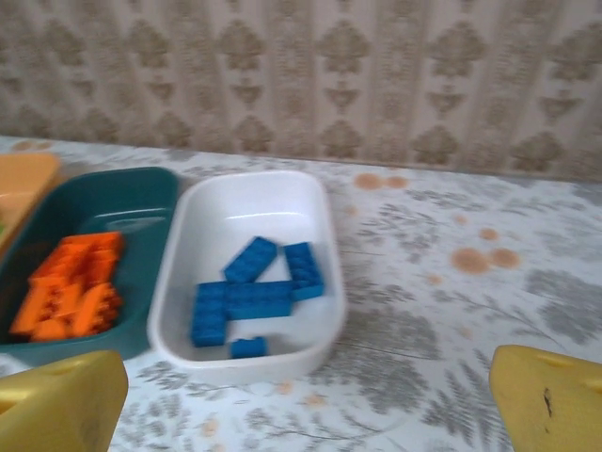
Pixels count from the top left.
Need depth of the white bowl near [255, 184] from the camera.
45.2 centimetres

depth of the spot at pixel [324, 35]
46.9 centimetres

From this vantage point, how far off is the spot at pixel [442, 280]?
40.1 centimetres

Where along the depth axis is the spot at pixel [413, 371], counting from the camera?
33.1 centimetres

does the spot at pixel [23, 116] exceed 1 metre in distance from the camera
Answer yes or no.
No

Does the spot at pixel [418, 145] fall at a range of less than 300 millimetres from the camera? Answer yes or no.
No

